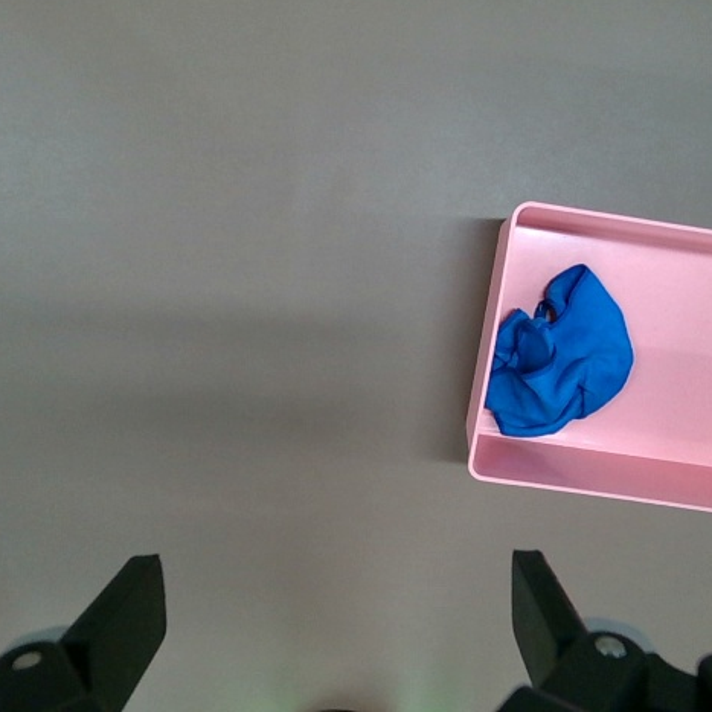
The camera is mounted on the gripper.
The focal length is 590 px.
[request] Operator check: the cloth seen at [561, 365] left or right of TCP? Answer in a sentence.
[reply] Relative to the end effector, the cloth falls on the right.
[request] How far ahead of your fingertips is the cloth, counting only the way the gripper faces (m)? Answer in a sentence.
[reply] Along the tool axis, the cloth sits beyond the tool tip by 0.41 m.
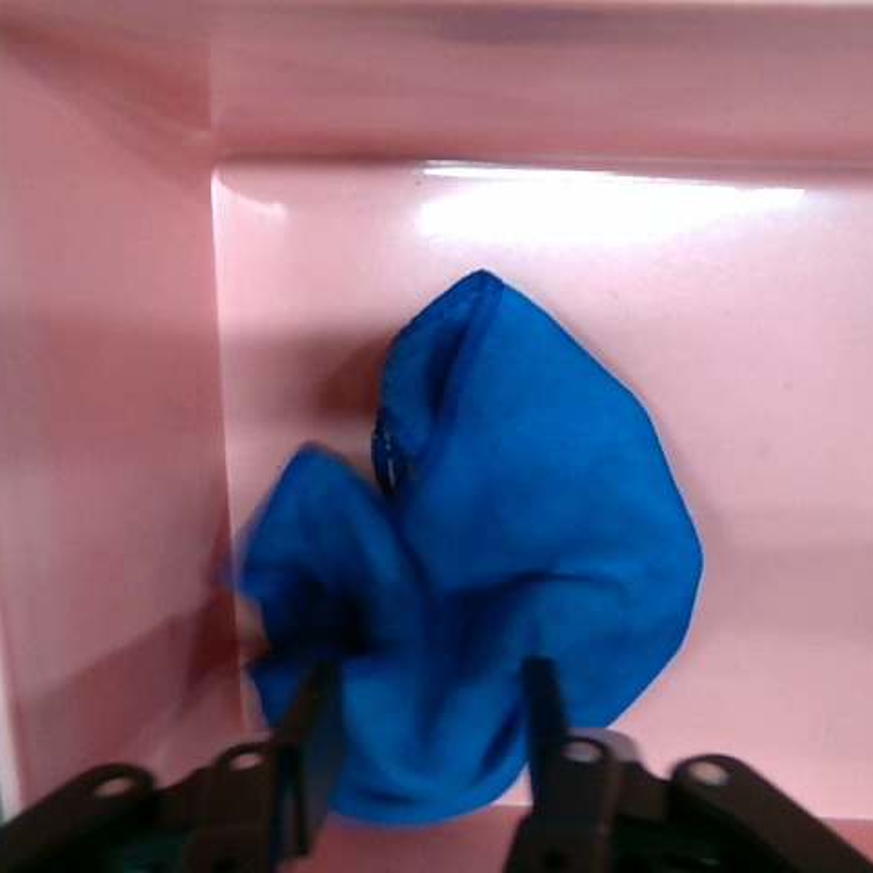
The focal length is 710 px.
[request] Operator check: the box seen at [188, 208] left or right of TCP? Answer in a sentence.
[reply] Relative to the end effector, the box falls on the left.
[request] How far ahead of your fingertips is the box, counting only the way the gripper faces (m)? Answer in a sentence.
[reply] Along the tool axis, the box sits beyond the tool tip by 0.04 m.
